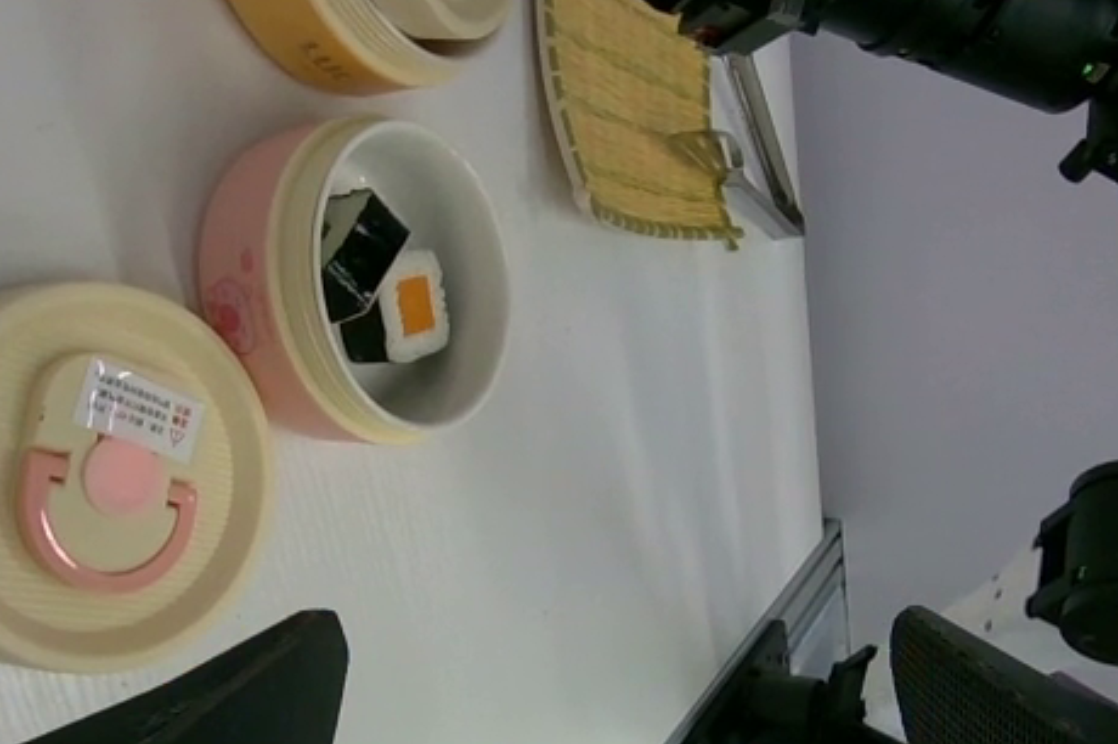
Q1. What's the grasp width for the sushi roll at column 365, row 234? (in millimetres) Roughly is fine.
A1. 26

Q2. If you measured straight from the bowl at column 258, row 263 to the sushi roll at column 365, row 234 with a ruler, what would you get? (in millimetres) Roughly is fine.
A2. 36

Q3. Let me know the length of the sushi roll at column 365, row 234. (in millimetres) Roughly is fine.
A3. 40

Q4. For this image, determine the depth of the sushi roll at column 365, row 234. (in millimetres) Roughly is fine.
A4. 310

